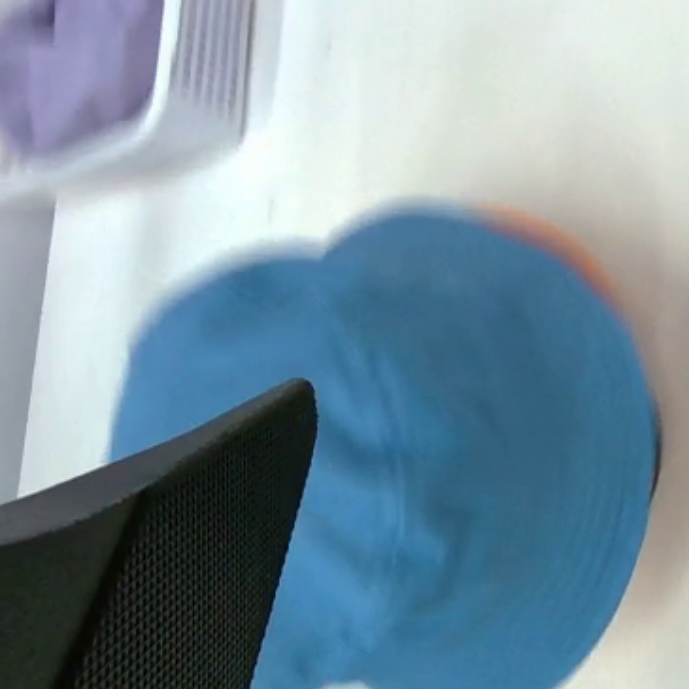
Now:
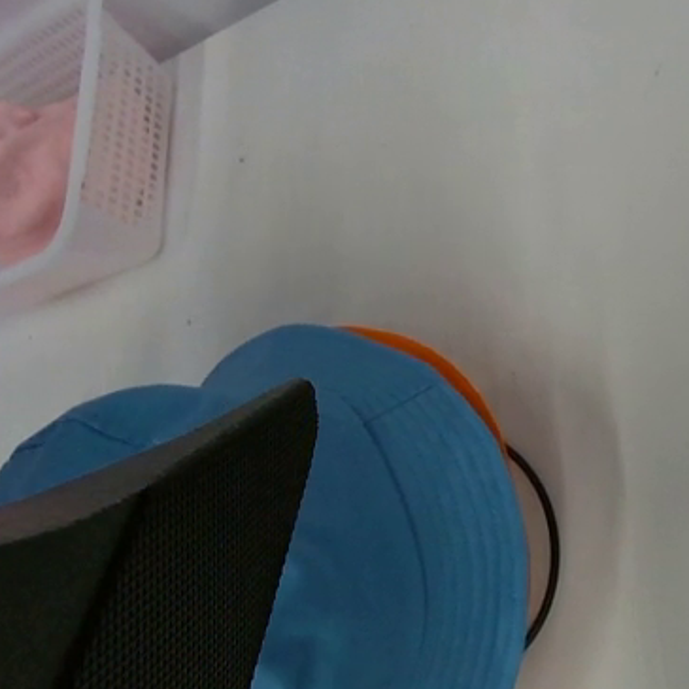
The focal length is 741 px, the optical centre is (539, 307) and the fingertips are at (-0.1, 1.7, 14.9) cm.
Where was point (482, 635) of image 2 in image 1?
[605, 520]
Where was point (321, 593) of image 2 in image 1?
[475, 461]
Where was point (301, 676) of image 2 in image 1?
[458, 538]
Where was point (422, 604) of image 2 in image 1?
[560, 481]
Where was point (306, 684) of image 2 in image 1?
[462, 546]
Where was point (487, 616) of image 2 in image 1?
[615, 498]
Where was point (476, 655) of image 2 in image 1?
[599, 539]
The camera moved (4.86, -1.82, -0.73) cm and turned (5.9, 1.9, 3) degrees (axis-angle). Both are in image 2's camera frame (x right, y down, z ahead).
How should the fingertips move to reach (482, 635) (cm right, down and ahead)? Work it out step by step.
Same point in image 1: (605, 520)
Lens distortion: small
With the camera's turn undone = (605, 520) rotated by (-5.9, -1.9, -3) degrees = (596, 601)
Shift in x = 596 - 482 = 114 px
Pixels from centre = 596 - 539 = 57 px
Depth = (focal length * move right - pixels from centre * move ahead) / shift = (741 * 4.86 - 57 * (-0.73)) / 114 = (3601.26 - (-41.61)) / 114 = 3642.87 / 114 = 32.0 cm
Right of the camera = (x - centre x) * depth / focal length = (482 - 539) * 32.0 / 741 = -2.5 cm
Down from the camera = (y - centre y) * depth / focal length = (635 - 307) * 32.0 / 741 = 14.2 cm
Offset = (right, down, depth) - fingertips = (-2.5, 14.2, 32.0) - (-0.1, 1.7, 14.9) = (-2.4, 12.5, 17.1) cm
Between the fingers? no
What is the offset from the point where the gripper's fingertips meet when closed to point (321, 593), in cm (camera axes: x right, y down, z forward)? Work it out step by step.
Same point in image 1: (475, 461)
Lens distortion: small
With the camera's turn undone = (475, 461) rotated by (-5.9, -1.9, -3) degrees = (458, 547)
Shift in x = 458 - 321 = 137 px
Pixels from centre = 458 - 539 = -81 px
Depth = (focal length * move right - pixels from centre * move ahead) / shift = (741 * 4.86 - (-81) * (-0.73)) / 137 = (3601.26 - 59.13) / 137 = 3542.13 / 137 = 25.9 cm
Right of the camera = (x - centre x) * depth / focal length = (321 - 539) * 25.9 / 741 = -7.6 cm
Down from the camera = (y - centre y) * depth / focal length = (593 - 307) * 25.9 / 741 = 10.0 cm
Offset = (right, down, depth) - fingertips = (-7.6, 10.0, 25.9) - (-0.1, 1.7, 14.9) = (-7.5, 8.3, 11.0) cm
Between the fingers? no
